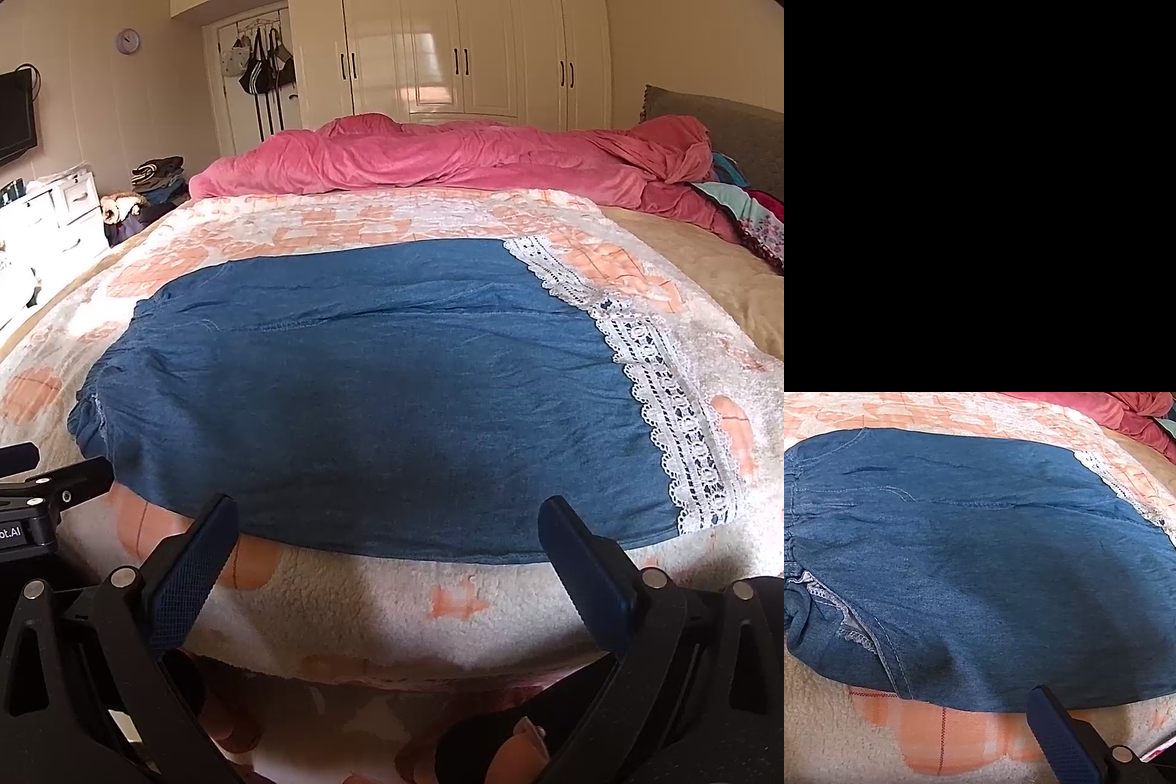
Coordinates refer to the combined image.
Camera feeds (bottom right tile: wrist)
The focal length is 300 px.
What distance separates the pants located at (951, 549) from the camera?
About 21.6 centimetres
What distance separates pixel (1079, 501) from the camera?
About 31.9 centimetres
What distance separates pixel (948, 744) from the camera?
About 15.3 centimetres
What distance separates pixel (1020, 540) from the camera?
About 24.9 centimetres
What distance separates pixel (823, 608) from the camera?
About 14.4 centimetres
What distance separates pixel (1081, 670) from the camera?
About 19.0 centimetres
